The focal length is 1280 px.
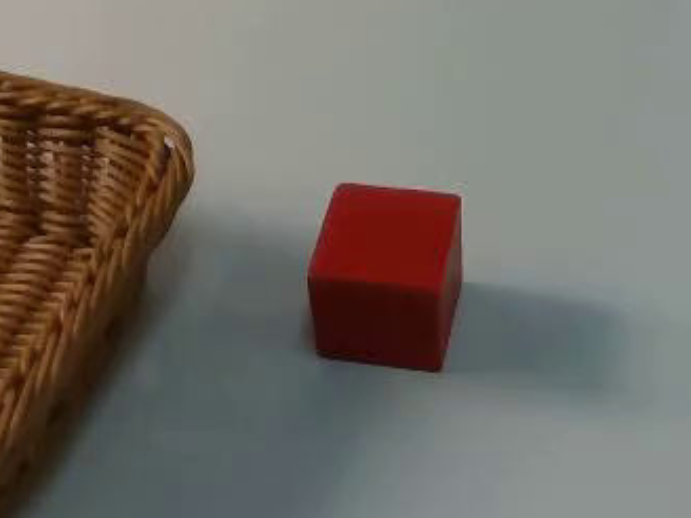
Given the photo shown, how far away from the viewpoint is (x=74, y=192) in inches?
20.80

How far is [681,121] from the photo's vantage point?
1.908ft

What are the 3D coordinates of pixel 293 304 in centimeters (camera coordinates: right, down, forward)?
(-2.1, 1.8, 52.2)

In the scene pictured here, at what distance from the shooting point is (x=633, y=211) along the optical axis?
545 mm

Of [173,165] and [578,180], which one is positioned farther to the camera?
[578,180]

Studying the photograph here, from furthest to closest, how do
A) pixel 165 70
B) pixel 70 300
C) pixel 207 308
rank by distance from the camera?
pixel 165 70, pixel 207 308, pixel 70 300

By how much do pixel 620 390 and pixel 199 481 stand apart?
161mm

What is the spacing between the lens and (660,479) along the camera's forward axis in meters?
0.452

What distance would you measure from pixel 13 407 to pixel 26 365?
16 millimetres

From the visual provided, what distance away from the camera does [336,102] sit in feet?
1.988

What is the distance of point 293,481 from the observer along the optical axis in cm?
46.3

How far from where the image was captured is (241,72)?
24.58 inches

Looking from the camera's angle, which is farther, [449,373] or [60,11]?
[60,11]

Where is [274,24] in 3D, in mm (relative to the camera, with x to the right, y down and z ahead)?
(-35, -116, 648)

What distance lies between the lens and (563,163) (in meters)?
0.568

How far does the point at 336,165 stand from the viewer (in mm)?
576

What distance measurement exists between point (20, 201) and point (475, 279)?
189 millimetres

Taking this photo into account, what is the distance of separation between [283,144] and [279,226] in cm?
5.2

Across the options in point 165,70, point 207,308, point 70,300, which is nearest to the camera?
point 70,300

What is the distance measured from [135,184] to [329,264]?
0.093 m

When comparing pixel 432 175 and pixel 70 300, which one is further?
pixel 432 175

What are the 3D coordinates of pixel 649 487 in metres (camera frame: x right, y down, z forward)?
(0.109, 0.082, 0.451)

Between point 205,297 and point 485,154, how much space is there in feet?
0.472
